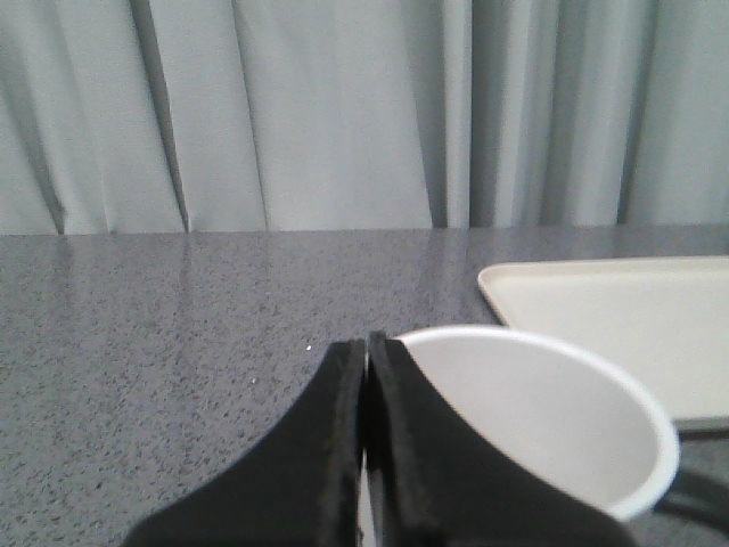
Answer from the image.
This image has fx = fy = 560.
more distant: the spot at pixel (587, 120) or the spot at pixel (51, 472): The spot at pixel (587, 120).
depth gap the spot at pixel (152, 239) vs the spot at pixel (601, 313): 191 mm.
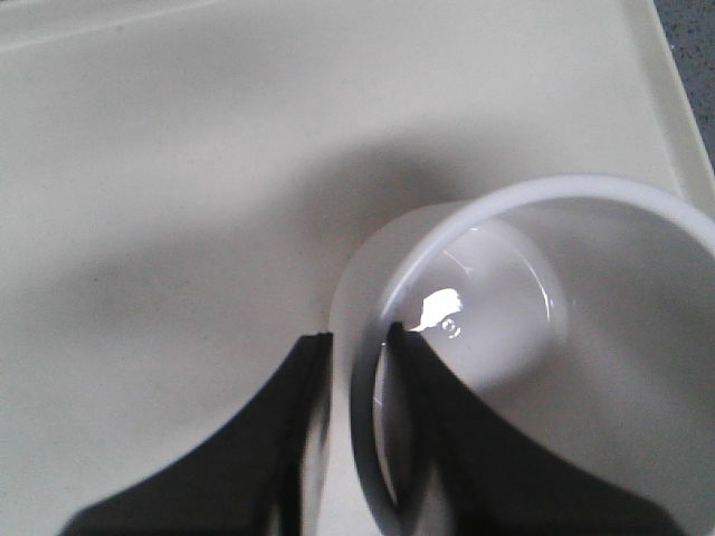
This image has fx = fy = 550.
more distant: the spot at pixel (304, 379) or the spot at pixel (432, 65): The spot at pixel (432, 65).
